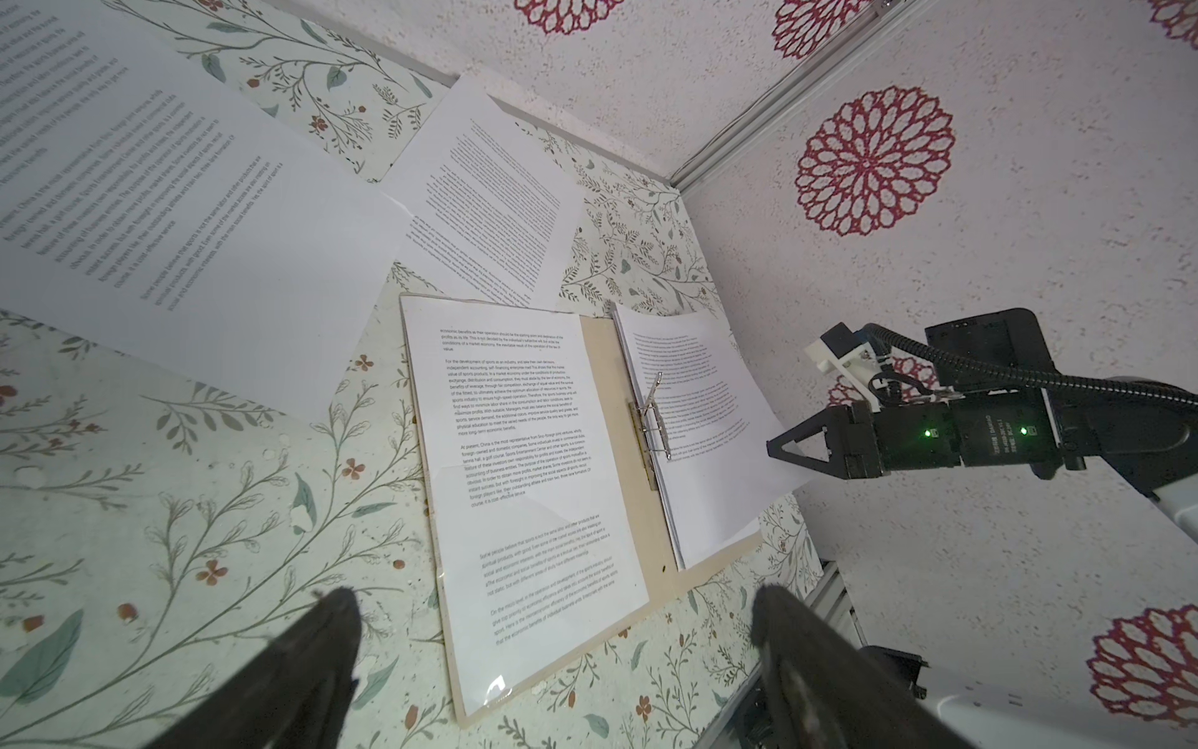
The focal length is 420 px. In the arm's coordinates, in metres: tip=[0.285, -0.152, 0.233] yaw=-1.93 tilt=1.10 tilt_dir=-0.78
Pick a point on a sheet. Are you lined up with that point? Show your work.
Sheet: pixel (193, 240)
Where the gripper would land if it went straight down: (326, 612)
Offset right in the image ≈ -0.128 m
Offset up in the image ≈ 0.204 m
Image right, in the arm's axes = (cos(yaw), sin(yaw)) = (cos(-1.93), sin(-1.93)) = (-0.352, -0.936)
Image up, in the arm's axes = (-sin(yaw), cos(yaw)) = (0.936, -0.352)
Move = offset right * image right + offset up * image up = -0.128 * (-0.352, -0.936) + 0.204 * (0.936, -0.352) = (0.236, 0.048) m
Target = tip + move = (0.285, -0.152) + (0.236, 0.048) = (0.521, -0.104) m
Distance to move = sqrt(0.236^2 + 0.048^2) = 0.241 m
Lined up (within 0.02 m)? 0.241 >= 0.02, so no
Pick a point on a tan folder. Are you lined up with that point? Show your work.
Tan folder: pixel (667, 581)
Where the gripper would land if it went straight down: (326, 612)
Offset right in the image ≈ 0.327 m
Offset up in the image ≈ 0.022 m
Image right, in the arm's axes = (cos(yaw), sin(yaw)) = (cos(-1.93), sin(-1.93)) = (-0.352, -0.936)
Image up, in the arm's axes = (-sin(yaw), cos(yaw)) = (0.936, -0.352)
Move = offset right * image right + offset up * image up = 0.327 * (-0.352, -0.936) + 0.022 * (0.936, -0.352) = (-0.095, -0.314) m
Target = tip + move = (0.285, -0.152) + (-0.095, -0.314) = (0.190, -0.466) m
Distance to move = sqrt((-0.095)^2 + (-0.314)^2) = 0.328 m
Lined up (within 0.02 m)? 0.328 >= 0.02, so no
